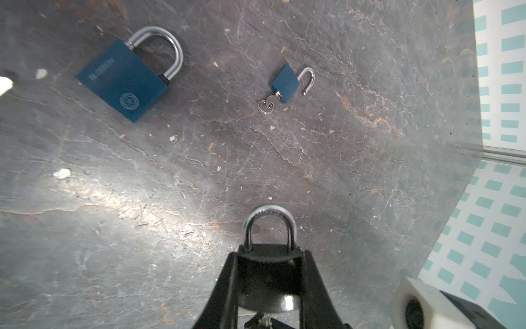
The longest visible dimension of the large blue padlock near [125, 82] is 2.5 inches.
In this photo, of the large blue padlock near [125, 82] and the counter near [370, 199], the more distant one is the counter.
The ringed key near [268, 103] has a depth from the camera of 7.2 inches.
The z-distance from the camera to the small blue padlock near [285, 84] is 7.1 inches.
